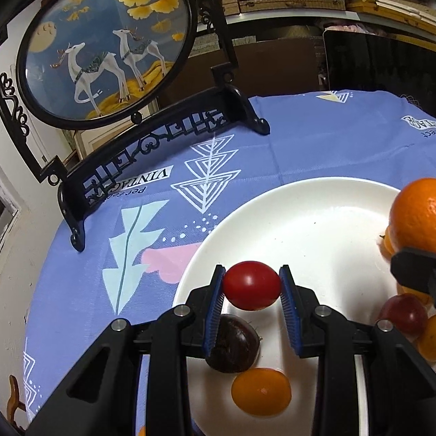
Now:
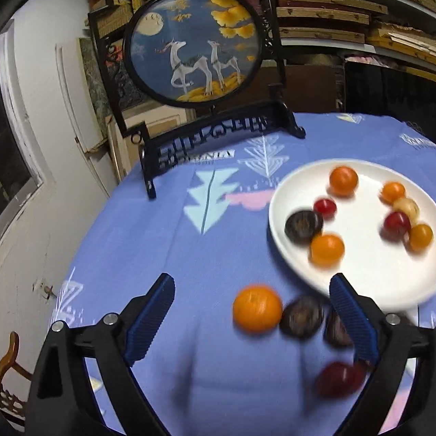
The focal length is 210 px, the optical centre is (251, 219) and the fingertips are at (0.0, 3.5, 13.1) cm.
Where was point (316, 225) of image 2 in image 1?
[246, 349]
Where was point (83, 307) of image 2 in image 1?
[38, 383]
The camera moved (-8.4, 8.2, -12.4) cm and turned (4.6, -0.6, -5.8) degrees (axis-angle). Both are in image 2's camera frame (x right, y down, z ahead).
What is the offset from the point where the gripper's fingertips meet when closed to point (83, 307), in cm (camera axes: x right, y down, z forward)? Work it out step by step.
Match in image 1: (38, 383)
Lens distortion: too large to triangulate
Depth by eye ≈ 20.2 cm
Right of the camera ≈ -23.2 cm
Down from the camera ≈ 12.1 cm
From the fingertips = (right, down, depth) - fingertips = (-23.2, 12.1, 20.2) - (0.0, 3.5, 13.1) = (-23.2, 8.6, 7.1) cm
Would closing now pinch that exact spot? no
